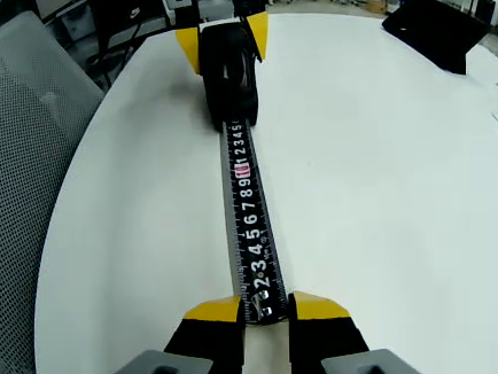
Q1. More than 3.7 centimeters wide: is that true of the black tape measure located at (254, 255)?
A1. No.

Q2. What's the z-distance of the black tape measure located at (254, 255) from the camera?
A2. Approximately 134 millimeters.

